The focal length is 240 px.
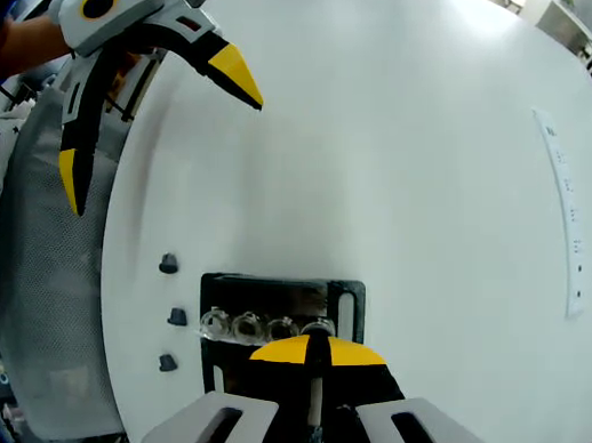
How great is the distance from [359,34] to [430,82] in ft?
0.39

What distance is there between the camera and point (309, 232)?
19.9 cm

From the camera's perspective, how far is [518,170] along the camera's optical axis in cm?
18.5

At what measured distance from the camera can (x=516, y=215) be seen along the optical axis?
0.577 feet

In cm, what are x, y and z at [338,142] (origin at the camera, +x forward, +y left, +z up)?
(21.4, -3.9, 7.4)

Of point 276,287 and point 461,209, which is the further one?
point 461,209

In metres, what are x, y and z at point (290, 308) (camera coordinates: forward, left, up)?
(0.145, 0.004, -0.055)

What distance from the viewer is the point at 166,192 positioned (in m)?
0.23

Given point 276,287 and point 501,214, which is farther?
point 501,214

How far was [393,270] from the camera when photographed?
18.4cm

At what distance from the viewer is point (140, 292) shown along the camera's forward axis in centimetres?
20.7

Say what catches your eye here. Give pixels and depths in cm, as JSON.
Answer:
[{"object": "vise", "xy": [278, 290], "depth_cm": 15.0}, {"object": "vials", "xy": [244, 327], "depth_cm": 14.2}, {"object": "stoppers", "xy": [176, 317], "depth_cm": 18.5}]

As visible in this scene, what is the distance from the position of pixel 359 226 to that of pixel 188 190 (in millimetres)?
165

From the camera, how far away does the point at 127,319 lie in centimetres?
20.3

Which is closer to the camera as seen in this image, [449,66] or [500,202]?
[500,202]

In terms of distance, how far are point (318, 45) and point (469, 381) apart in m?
0.42

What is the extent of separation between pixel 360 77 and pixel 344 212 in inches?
6.32

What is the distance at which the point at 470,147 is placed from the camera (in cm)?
19.8
